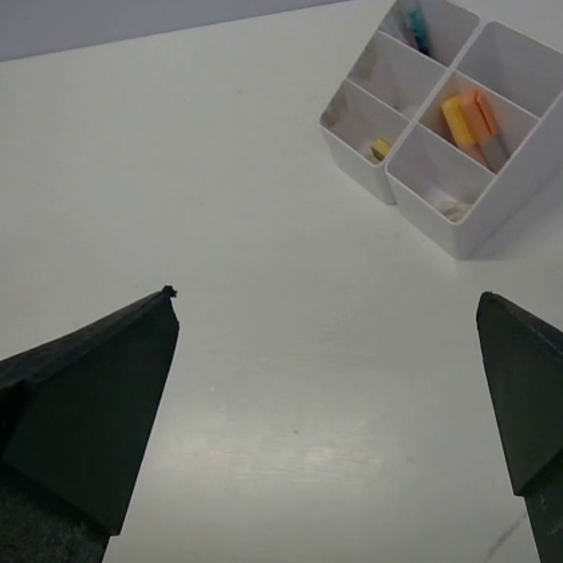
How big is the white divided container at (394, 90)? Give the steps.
Physical size ≈ 21.7 cm
Edges: (359, 56), (547, 180)
Apparent size = √((547 - 359)² + (180 - 56)²) = 225 px
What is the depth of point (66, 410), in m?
0.092
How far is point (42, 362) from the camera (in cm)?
9.3
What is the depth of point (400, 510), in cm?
40.8
